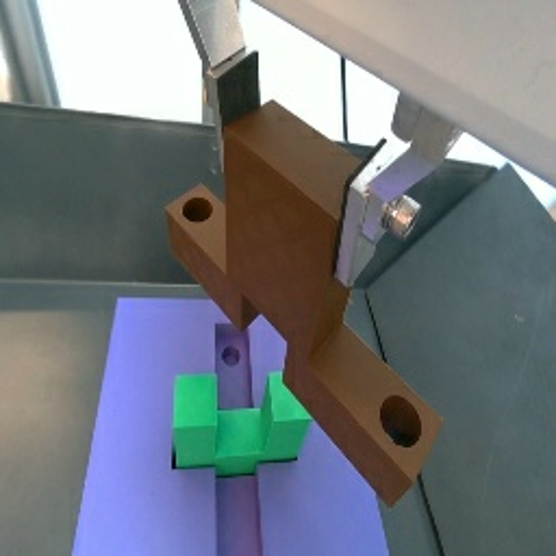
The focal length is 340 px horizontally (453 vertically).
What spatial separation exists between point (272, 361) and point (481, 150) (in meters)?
0.34

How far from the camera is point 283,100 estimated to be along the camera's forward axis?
412mm

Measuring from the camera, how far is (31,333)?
36.1 centimetres

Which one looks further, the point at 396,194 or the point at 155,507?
the point at 155,507

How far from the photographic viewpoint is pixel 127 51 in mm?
379

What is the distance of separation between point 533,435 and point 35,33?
56.0 centimetres

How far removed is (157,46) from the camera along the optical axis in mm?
380

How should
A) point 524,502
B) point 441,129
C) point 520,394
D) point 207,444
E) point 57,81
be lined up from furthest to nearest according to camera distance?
1. point 57,81
2. point 520,394
3. point 524,502
4. point 207,444
5. point 441,129

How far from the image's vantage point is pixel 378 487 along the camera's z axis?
163mm

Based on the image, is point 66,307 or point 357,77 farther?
point 357,77

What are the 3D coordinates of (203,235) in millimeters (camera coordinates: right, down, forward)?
(-42, -19, 208)

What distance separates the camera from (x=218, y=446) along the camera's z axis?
272 millimetres

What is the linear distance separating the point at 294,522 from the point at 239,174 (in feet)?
0.70

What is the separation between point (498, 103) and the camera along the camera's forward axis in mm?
61

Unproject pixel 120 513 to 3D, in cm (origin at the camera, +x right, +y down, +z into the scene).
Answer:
(-11.0, 12.9, 24.5)

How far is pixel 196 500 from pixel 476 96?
0.27 meters

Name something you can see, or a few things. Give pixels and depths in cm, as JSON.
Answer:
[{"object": "board", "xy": [131, 446], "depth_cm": 27.0}]

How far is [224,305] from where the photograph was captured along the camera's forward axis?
210 millimetres
